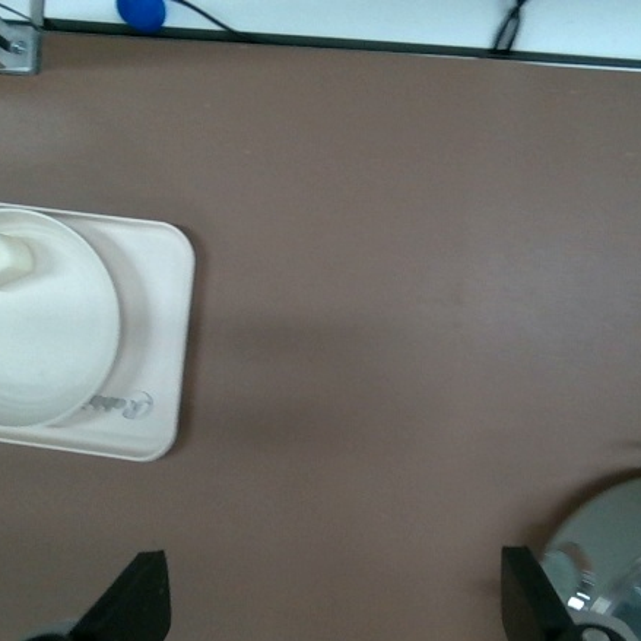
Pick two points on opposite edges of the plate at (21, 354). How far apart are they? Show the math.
Physical size ≈ 19.9 cm
Edge pixels: (14, 210), (14, 425)
Size in pixels = 425 − 210 = 215 px
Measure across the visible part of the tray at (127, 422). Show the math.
Physical size ≈ 22.1 cm
Edge pixels: (23, 443), (52, 209)
Size in pixels = √((52 − 23)² + (443 − 209)²) = 236 px
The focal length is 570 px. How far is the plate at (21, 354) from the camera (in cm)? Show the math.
Distance = focal length × physical size / size in pixels = 570 × 19.9 / 215 = 52.8 cm
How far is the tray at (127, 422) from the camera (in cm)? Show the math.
Distance = focal length × physical size / size in pixels = 570 × 22.1 / 236 = 53.4 cm
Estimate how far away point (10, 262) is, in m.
0.512
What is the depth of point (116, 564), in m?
0.534
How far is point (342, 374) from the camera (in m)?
0.514
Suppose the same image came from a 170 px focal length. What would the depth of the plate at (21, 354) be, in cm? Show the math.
Distance = focal length × physical size / size in pixels = 170 × 19.9 / 215 = 15.7 cm
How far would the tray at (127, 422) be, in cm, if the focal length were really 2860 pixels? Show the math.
Distance = focal length × physical size / size in pixels = 2860 × 22.1 / 236 = 267.8 cm
